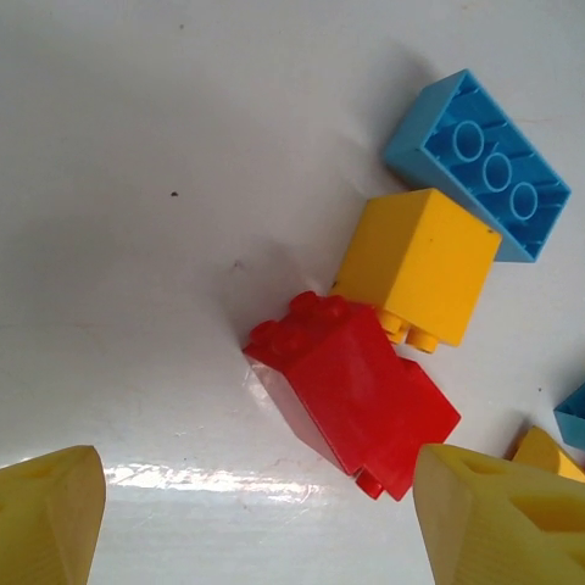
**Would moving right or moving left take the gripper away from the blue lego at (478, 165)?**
left

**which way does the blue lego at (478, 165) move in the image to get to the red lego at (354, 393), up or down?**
down

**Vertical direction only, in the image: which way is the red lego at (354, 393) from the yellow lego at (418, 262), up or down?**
down

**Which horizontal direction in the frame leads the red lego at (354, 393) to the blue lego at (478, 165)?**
right

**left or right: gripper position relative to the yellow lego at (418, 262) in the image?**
left

